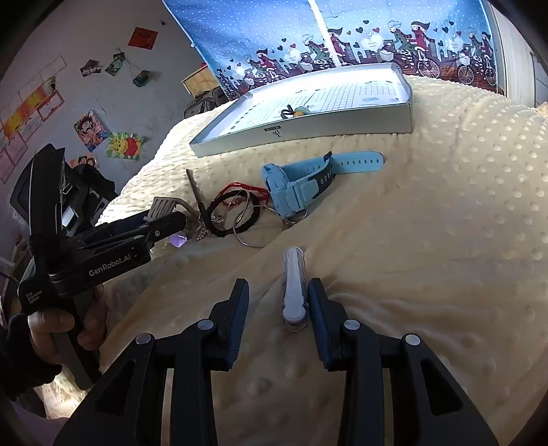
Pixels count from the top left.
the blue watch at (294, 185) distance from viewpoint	157 millimetres.
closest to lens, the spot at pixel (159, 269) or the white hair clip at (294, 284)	The white hair clip at (294, 284).
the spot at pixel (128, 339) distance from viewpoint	127 millimetres.
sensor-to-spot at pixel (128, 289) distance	165 millimetres.
